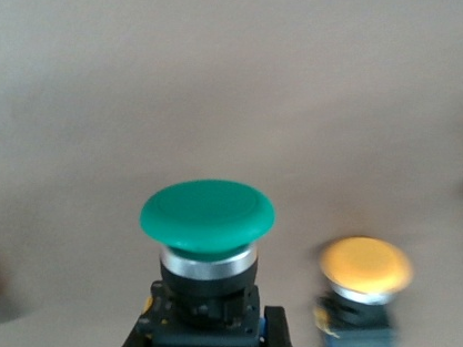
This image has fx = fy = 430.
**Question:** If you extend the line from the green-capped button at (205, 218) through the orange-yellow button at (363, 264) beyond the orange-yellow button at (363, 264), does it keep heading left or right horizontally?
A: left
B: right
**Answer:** B

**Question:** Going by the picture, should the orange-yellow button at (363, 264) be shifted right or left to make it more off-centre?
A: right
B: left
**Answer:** A

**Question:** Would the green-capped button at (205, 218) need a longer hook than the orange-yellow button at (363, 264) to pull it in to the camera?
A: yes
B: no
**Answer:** B

